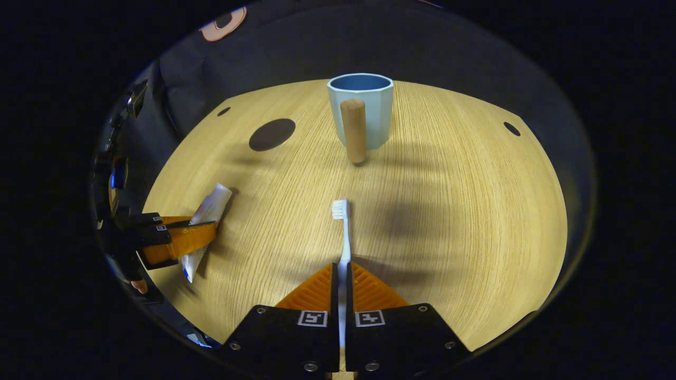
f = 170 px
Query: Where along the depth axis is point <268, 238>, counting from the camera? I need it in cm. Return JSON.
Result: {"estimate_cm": 17.3}
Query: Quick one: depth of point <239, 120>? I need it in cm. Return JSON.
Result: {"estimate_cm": 32.1}
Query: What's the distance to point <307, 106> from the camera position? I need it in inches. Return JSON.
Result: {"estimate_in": 11.6}
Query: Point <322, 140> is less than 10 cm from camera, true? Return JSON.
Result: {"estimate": false}
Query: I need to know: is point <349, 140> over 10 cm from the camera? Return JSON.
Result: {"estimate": true}
